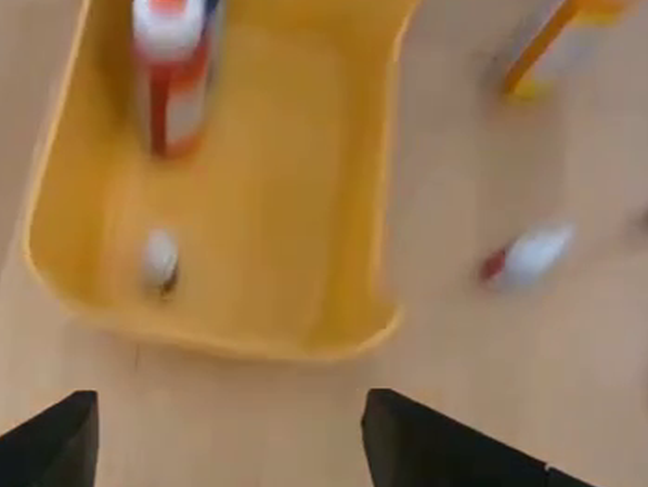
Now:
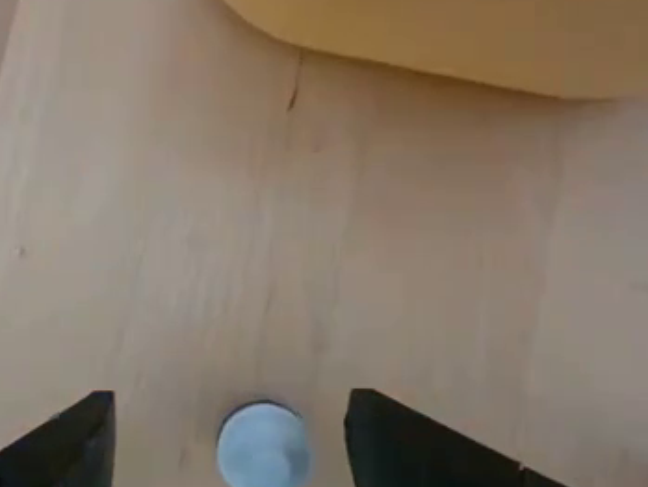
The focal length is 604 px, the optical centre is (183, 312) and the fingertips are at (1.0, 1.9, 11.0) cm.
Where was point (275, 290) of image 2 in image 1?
[129, 469]
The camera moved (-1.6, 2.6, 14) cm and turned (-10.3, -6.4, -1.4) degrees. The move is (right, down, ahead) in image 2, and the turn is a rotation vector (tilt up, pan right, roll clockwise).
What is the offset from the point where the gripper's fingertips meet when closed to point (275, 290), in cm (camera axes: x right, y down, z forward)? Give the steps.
Same point in image 1: (129, 469)
Lens distortion: small
With the camera's turn undone = (129, 469) rotated by (10.3, 6.4, 1.4) degrees = (195, 356)
Disparity in x = 195 − 275 = -80 px
Pixels from centre = 195 − 183 = 12 px
Depth = (focal length × move right − pixels from centre × move ahead) ÷ disparity = (604 × (-1.6) − 12 × 14) ÷ (-80) = (-966.4 − 168) ÷ (-80) = -1134.4 ÷ (-80) = 14.2 cm
Right of the camera = (x − centre x) × depth ÷ focal length = (275 − 183) × 14.2 ÷ 604 = 2.2 cm
Down from the camera = (y − centre y) × depth ÷ focal length = (290 − 312) × 14.2 ÷ 604 = -0.5 cm
Offset = (right, down, depth) − fingertips = (2.2, -0.5, 14.2) − (1.0, 1.9, 11.0) = (1.2, -2.4, 3.2) cm
Between the fingers? no
